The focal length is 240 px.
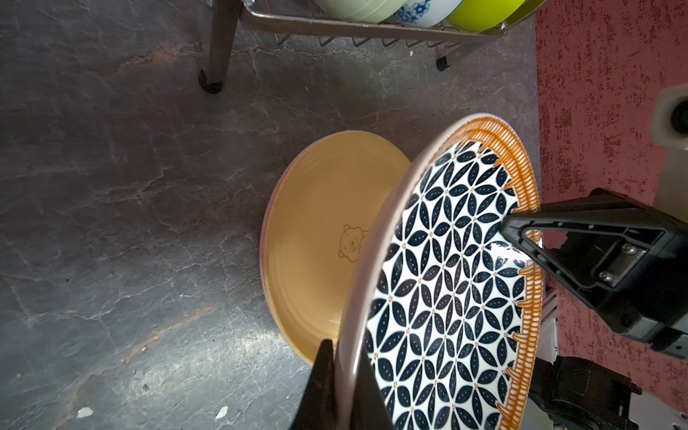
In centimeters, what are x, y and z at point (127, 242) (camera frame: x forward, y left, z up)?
(15.5, 13.7, -1.7)

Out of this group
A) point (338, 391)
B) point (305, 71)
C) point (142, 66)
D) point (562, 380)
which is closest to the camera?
point (338, 391)

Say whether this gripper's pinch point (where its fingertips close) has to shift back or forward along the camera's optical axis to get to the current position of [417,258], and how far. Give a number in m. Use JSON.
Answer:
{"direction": "forward", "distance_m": 0.049}

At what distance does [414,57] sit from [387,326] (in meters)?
0.32

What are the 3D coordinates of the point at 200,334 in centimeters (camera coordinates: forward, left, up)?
(17.8, 10.3, -8.3)

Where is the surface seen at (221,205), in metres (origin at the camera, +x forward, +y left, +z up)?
(0.186, 0.092, 0.006)

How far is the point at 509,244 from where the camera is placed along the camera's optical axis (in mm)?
193

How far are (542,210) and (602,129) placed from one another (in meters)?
0.57

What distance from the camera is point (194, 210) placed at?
176mm

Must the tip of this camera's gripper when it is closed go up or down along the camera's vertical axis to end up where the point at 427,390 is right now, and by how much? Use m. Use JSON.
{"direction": "down", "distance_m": 0.055}

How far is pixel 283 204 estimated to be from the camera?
0.592 ft

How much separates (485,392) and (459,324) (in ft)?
0.18

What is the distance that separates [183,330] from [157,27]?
0.20 metres

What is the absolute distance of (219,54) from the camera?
146 mm

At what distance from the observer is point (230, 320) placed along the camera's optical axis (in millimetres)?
190

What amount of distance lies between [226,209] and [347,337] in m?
0.16

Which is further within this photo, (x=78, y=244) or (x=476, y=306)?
(x=476, y=306)

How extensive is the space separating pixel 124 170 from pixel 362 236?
7.55 inches

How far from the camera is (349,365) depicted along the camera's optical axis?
6.6 cm

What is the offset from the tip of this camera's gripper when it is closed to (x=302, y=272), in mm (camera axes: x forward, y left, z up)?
(112, 32, 4)

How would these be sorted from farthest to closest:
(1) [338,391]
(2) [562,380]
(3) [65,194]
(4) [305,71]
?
(2) [562,380], (4) [305,71], (3) [65,194], (1) [338,391]

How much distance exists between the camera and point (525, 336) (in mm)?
197

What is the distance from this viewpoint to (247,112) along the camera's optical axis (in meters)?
0.20

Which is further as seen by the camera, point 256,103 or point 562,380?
point 562,380

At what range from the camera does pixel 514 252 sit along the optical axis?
194 millimetres

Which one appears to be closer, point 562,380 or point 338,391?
point 338,391

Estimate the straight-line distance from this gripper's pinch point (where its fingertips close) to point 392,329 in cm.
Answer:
4.6
